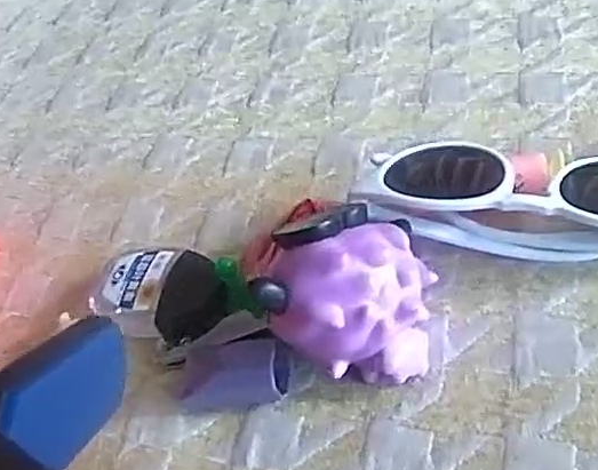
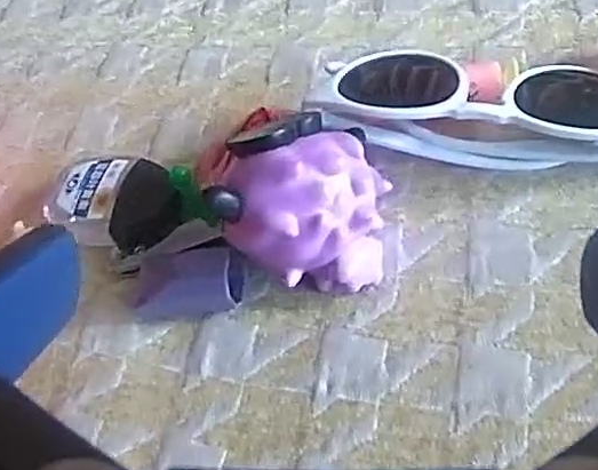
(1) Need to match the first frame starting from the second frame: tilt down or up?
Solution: Up
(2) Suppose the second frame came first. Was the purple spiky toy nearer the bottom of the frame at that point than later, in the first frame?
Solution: No
